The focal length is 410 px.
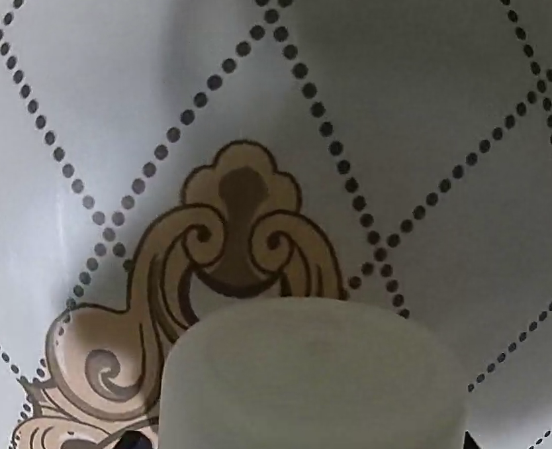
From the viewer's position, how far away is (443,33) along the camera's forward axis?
114 millimetres

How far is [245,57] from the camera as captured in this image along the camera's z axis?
0.377 feet

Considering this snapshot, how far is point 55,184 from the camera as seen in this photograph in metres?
0.12

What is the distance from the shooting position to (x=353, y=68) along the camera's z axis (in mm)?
117

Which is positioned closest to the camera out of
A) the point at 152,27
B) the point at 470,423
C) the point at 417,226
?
the point at 152,27

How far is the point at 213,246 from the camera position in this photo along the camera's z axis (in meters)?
0.13

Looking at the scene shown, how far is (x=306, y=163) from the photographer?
12.4 centimetres

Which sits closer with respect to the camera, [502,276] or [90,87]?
[90,87]

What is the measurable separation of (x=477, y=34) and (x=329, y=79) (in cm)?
5.3

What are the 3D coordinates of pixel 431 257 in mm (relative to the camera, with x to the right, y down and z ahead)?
(54, 10, 134)

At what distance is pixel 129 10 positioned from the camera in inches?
4.27

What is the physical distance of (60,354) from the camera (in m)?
0.14

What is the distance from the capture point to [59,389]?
14.3cm

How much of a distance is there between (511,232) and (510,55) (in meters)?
0.07

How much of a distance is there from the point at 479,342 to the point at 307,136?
0.343 feet

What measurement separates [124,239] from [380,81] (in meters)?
0.10

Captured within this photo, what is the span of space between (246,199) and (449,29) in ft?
0.28

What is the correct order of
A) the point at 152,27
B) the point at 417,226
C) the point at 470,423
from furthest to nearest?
the point at 470,423, the point at 417,226, the point at 152,27

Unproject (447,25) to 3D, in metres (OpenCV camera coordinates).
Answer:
(0.053, -0.068, 0.113)

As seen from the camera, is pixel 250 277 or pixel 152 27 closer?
pixel 152 27

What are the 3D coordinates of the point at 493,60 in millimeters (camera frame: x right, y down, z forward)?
(70, -59, 116)

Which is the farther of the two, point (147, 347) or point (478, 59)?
point (147, 347)

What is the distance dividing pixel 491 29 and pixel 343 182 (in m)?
0.08
